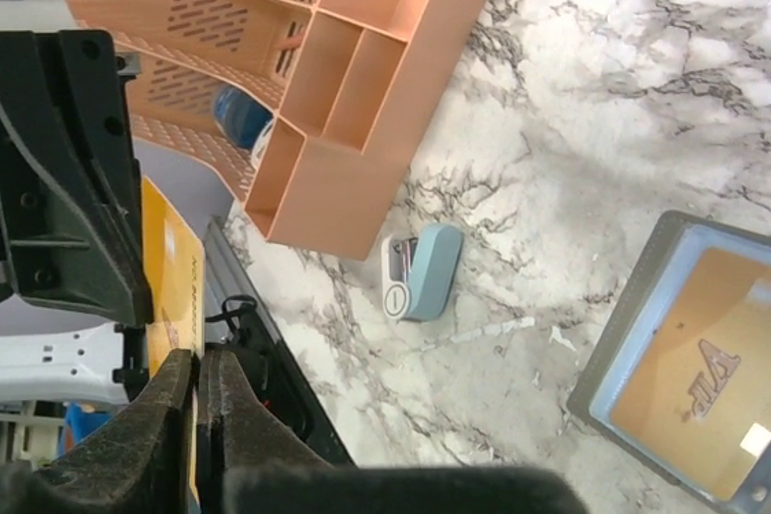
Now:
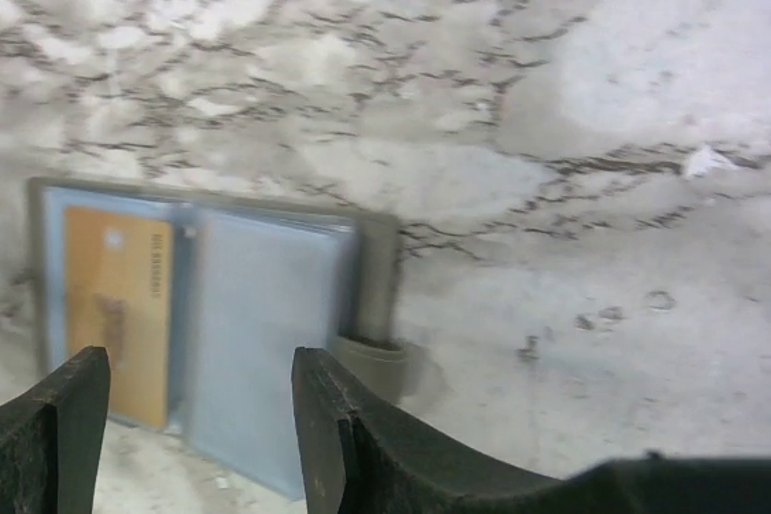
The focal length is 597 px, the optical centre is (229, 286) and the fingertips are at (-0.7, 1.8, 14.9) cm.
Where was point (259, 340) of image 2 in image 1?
out of view
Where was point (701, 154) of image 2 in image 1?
out of view
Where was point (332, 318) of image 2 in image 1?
out of view
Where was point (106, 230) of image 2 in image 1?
[755, 283]
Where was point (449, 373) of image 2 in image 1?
out of view
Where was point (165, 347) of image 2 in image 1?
out of view
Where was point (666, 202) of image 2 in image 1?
out of view
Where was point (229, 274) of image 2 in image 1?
out of view
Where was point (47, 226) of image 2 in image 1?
[670, 259]
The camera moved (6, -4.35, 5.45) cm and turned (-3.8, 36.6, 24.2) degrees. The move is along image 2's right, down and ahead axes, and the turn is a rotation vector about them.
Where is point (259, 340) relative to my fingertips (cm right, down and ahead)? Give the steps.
In image 1: out of view, so can't triangulate
Depth ≈ 21.1 cm
Right of the camera = (x − centre x) × depth ÷ focal length = (259 − 229) × 21.1 ÷ 597 = 1.1 cm
Down from the camera = (y − centre y) × depth ÷ focal length = (340 − 286) × 21.1 ÷ 597 = 1.9 cm
From the fingertips = (right, down, depth) − fingertips = (1.1, 1.9, 21.1) − (-0.7, 1.8, 14.9) = (1.8, 0.1, 6.2) cm
Is that point where the fingertips would close? no
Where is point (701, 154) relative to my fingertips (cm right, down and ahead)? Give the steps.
In image 1: out of view, so can't triangulate
Depth ≈ 15.0 cm
Right of the camera ≈ 12.1 cm
Down from the camera ≈ -3.4 cm
From the fingertips = (right, down, depth) − fingertips = (12.1, -3.4, 15.0) − (-0.7, 1.8, 14.9) = (12.8, -5.2, 0.1) cm
Is that point where the fingertips would close? no
